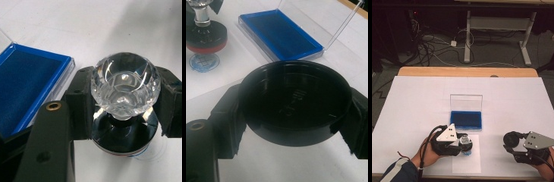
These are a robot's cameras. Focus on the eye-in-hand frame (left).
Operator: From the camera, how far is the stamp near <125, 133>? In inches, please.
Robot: 3.9 inches
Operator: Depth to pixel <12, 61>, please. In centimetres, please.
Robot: 20.5 centimetres
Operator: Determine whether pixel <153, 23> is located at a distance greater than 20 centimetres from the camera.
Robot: yes
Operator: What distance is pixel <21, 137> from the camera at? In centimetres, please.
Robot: 7.3 centimetres
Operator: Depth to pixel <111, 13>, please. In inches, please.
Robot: 10.5 inches
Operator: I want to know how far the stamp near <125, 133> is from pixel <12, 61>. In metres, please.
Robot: 0.166 metres
